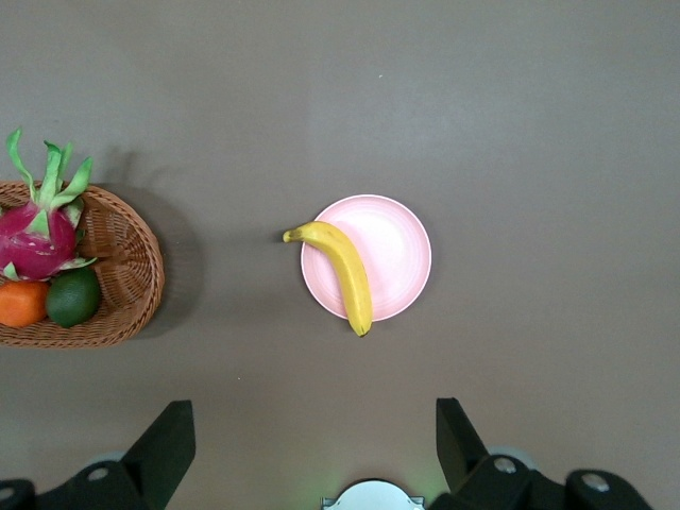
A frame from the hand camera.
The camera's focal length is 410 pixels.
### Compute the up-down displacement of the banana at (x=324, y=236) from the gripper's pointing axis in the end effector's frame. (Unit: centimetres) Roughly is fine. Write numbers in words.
Four centimetres up.

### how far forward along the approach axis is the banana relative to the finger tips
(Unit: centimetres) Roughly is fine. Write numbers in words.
Forty-four centimetres.

